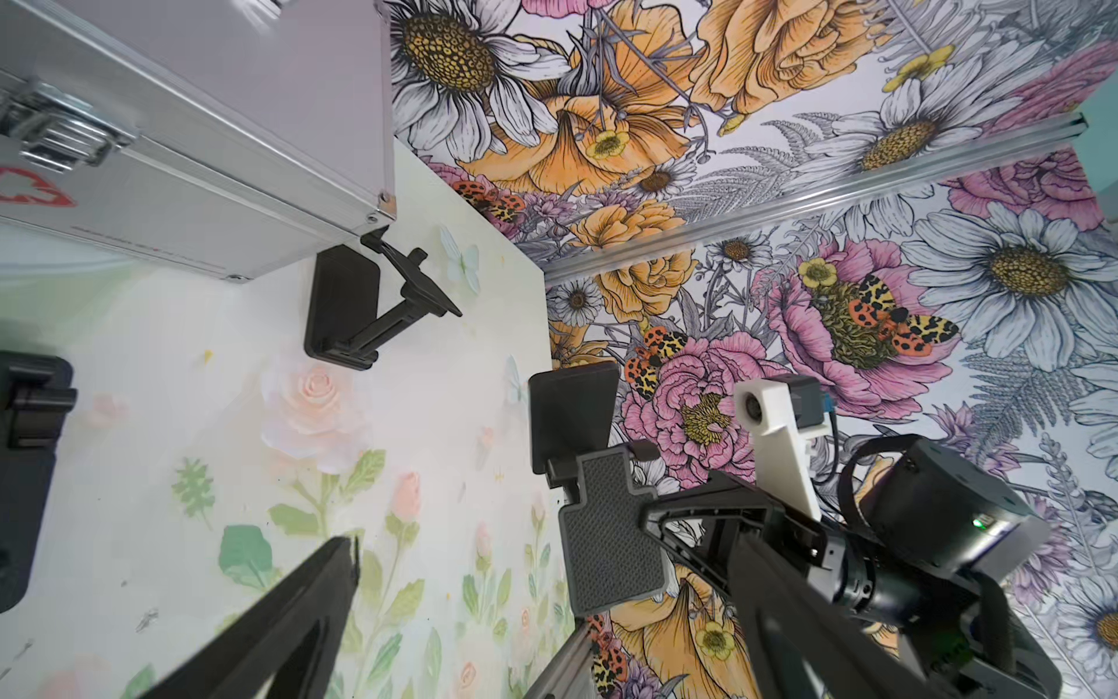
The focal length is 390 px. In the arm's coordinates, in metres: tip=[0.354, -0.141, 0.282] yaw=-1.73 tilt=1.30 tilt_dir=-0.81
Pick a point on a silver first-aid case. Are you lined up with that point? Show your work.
Silver first-aid case: pixel (195, 122)
Going straight down, the gripper lands at: (53, 536)
Offset right in the picture ≈ -0.052 m (measured in the arm's xy plane; from this camera angle, the point appears right of the landing spot)
Offset up in the picture ≈ 0.150 m
Picture right, in the arm's axes = (cos(yaw), sin(yaw)) = (cos(-1.73), sin(-1.73)) = (-0.159, -0.987)
Picture up, in the arm's axes = (-sin(yaw), cos(yaw)) = (0.987, -0.159)
Move = offset right × picture right + offset up × picture up = -0.052 × (-0.159, -0.987) + 0.150 × (0.987, -0.159) = (0.156, 0.027) m
New position = tip + move = (0.354, -0.141) + (0.156, 0.027) = (0.510, -0.114) m
Distance to move = √(0.156² + 0.027²) = 0.158 m
Lined up (within 0.02 m)? 0.158 ≥ 0.02, so no
